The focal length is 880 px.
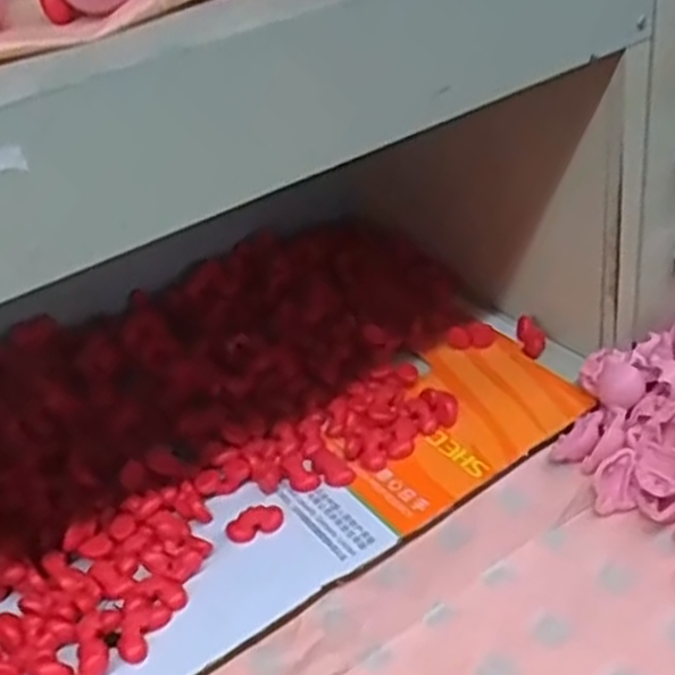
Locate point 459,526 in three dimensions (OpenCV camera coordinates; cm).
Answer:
(6.7, 10.3, 46.8)

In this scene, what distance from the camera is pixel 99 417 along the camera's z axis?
21.64 inches

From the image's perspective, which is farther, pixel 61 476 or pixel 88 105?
pixel 61 476

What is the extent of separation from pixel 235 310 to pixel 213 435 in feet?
0.459

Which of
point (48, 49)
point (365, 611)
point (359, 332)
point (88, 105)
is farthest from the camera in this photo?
point (359, 332)

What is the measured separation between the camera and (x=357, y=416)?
1.723ft

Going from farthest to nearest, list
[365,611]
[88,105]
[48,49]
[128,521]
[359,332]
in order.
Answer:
[359,332]
[128,521]
[365,611]
[48,49]
[88,105]

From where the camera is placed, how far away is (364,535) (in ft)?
1.523

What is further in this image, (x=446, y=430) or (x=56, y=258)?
(x=446, y=430)

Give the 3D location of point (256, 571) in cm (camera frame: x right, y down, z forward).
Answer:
(-4.2, 12.3, 46.4)

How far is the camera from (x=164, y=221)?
32.6cm

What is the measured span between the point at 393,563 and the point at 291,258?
27.9cm

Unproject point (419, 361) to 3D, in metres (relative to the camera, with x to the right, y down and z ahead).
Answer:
(0.056, 0.017, 0.581)

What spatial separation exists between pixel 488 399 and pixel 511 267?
11.5 cm

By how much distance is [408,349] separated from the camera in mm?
593

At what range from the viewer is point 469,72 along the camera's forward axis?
0.432 m

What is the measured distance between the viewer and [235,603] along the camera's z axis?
1.485ft

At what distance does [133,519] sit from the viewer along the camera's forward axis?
1.582 feet

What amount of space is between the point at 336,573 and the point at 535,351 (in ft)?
0.671

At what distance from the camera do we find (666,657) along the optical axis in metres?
0.391

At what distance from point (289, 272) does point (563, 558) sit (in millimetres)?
304

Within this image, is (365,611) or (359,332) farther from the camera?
(359,332)

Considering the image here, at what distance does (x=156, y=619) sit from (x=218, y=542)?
0.060m
